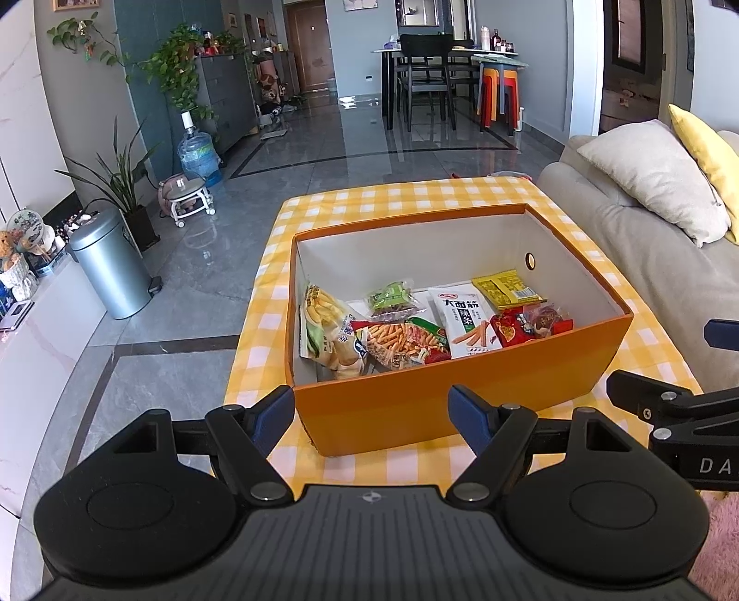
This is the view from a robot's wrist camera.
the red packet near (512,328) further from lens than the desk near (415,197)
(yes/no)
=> No
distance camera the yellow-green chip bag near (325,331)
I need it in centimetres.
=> It's about 31.4 centimetres away.
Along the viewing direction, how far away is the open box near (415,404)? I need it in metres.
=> 0.247 metres, roughly.
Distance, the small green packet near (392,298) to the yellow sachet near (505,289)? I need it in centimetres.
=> Estimated: 14.6 centimetres.
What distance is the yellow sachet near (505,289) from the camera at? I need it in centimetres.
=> The yellow sachet near (505,289) sits about 40.6 centimetres away.
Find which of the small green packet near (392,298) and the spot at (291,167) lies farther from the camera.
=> Looks like the spot at (291,167).
